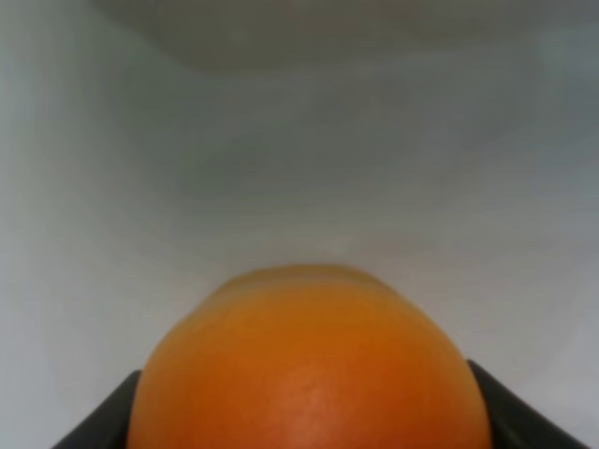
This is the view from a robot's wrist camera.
Prompt: Length of the straight line joining the surface at (189,256) and the surface at (399,152)? A rough figure will do.
Response: Roughly 5 centimetres in a straight line.

Prompt: Length of the straight line joining the surface at (142,94) and the surface at (145,364)? A rough figure will do.
Response: Roughly 5 centimetres in a straight line.

Prompt: Length of the straight line joining the surface at (574,221) and the surface at (148,85)? A rough figure will do.
Response: Roughly 9 centimetres in a straight line.

Prompt: Could you estimate how far the surface at (399,152) is from the camera? A rough figure will do.
Response: Maybe 11 centimetres.

